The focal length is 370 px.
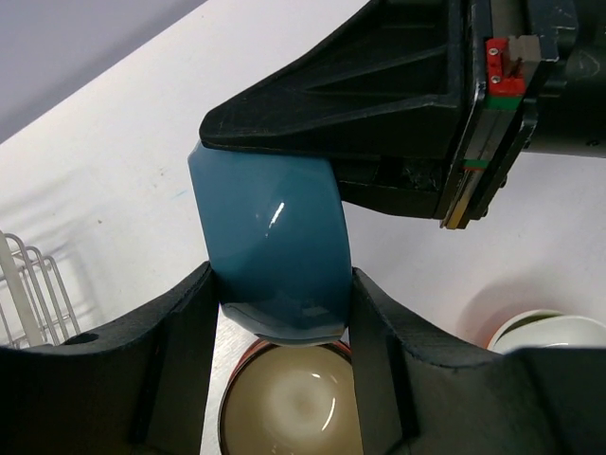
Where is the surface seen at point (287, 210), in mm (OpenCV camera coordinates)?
(-5, -6, 118)

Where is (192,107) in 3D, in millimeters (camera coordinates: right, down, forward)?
(-123, -139, 418)

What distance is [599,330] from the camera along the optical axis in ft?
0.98

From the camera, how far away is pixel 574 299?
37.6 cm

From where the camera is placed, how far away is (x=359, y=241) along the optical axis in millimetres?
387

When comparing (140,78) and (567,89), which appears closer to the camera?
(567,89)

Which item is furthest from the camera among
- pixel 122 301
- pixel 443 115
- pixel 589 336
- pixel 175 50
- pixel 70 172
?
pixel 175 50

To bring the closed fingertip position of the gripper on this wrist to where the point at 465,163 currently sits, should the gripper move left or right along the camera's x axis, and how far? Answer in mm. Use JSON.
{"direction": "right", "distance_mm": 55}

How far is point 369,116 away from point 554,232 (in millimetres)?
385

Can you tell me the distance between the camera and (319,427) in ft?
0.97

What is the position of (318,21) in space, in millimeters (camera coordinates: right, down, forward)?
(21, -252, 445)

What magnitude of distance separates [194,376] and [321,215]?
6.2 cm

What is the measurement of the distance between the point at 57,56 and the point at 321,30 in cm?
29.3

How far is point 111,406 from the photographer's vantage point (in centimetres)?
6.1

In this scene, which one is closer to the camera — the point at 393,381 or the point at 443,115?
the point at 393,381

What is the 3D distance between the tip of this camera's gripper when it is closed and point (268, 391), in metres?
0.18

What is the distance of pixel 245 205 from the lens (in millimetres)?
122

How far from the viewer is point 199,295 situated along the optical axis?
0.11 metres

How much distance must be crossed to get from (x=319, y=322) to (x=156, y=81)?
1.300 feet

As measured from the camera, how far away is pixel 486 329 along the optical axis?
36.9 centimetres

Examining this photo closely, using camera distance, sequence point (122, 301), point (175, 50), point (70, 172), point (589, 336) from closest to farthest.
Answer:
point (589, 336)
point (122, 301)
point (70, 172)
point (175, 50)

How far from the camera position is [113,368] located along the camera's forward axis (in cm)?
6.1

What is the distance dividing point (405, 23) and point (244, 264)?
0.332 ft

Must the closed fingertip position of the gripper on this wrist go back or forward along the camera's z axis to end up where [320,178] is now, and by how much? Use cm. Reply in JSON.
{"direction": "back", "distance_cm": 2.9}

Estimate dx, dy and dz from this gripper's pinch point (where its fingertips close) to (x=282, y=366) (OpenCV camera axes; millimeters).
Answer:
(-9, 89, 140)

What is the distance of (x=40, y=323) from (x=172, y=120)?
25.0 centimetres

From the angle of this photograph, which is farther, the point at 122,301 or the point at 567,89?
the point at 122,301
